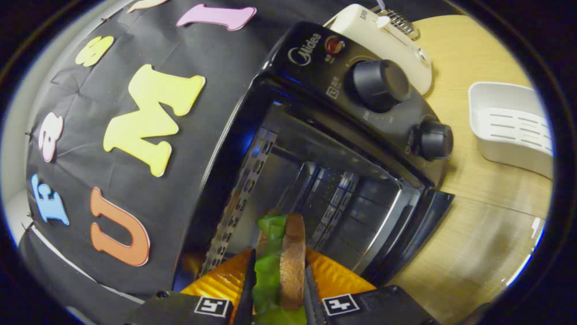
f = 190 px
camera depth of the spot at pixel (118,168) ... 42.0 cm
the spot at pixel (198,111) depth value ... 47.2 cm
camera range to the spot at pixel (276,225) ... 12.4 cm
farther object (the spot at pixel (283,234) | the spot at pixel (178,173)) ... the spot at pixel (178,173)
